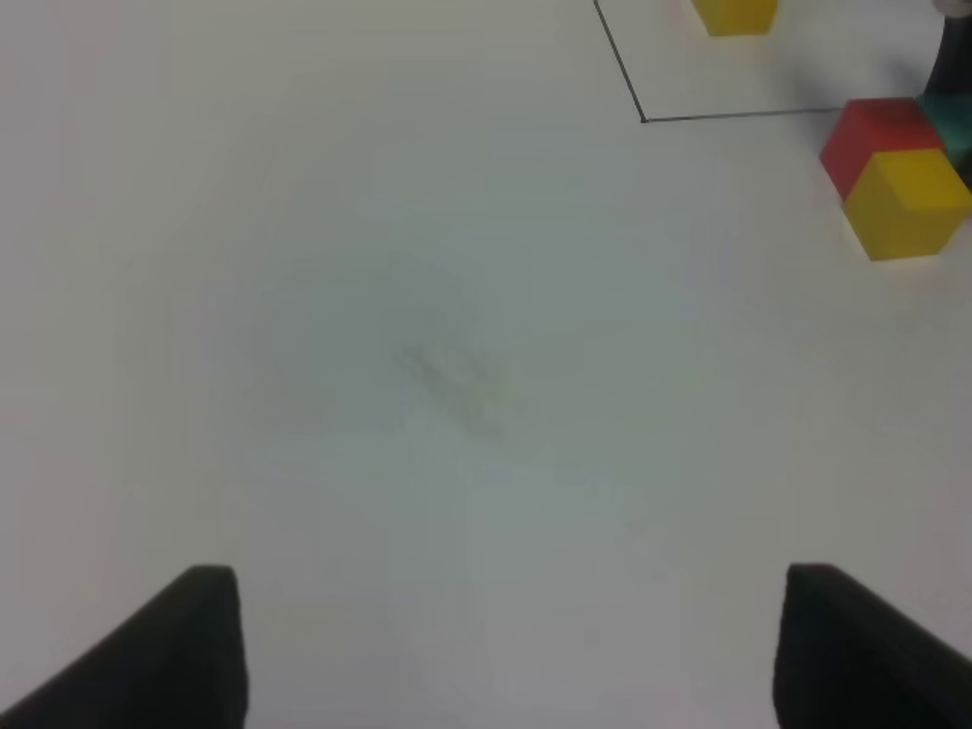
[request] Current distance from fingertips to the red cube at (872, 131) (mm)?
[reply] Around 389 millimetres to the red cube at (872, 131).
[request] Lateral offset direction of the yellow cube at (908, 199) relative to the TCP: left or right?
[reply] I'm going with right.
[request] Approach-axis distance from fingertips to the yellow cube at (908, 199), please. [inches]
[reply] The yellow cube at (908, 199) is 12.3 inches ahead.
